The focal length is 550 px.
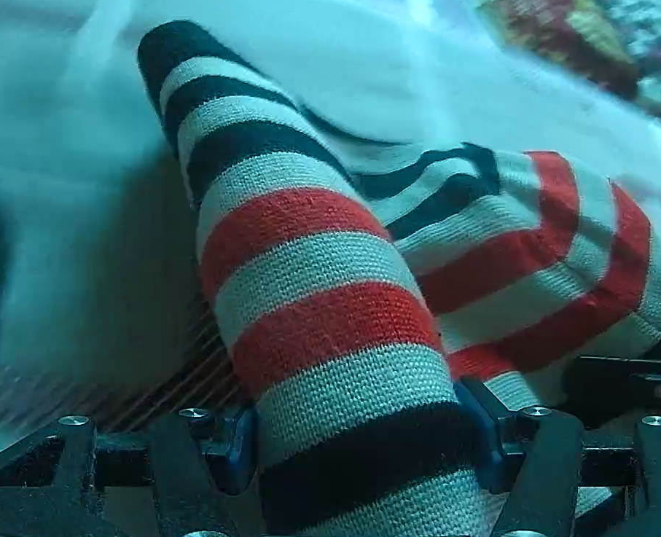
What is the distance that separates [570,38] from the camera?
124.1 cm

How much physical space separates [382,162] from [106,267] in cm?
19.2

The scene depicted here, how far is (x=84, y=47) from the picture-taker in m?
0.313

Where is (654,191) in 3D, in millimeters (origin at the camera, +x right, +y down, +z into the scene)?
(341, -80, 500)

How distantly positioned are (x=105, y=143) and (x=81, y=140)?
13 mm

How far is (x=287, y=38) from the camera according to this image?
1.314 feet

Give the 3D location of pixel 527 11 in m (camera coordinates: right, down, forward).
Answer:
(0.502, -0.665, 1.232)

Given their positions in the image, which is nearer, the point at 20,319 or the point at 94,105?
the point at 20,319

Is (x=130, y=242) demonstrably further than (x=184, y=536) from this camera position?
Yes

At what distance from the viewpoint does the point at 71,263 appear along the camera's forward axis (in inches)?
8.61

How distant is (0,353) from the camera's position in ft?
0.607

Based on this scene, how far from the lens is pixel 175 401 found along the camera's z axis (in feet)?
0.673

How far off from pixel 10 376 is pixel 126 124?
0.516ft

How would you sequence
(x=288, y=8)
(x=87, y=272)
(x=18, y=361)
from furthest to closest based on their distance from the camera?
(x=288, y=8)
(x=87, y=272)
(x=18, y=361)

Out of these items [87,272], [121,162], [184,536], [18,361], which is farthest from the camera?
[121,162]

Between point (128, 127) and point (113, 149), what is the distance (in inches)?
0.79

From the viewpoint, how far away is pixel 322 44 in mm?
414

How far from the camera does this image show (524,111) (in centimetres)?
48.2

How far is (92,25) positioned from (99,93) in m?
0.079

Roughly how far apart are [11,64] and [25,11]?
2.49 inches

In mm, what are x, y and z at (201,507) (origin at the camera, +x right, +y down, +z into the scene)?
(-19, 35, 74)

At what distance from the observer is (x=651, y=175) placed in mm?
526

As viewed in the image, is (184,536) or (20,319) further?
(20,319)
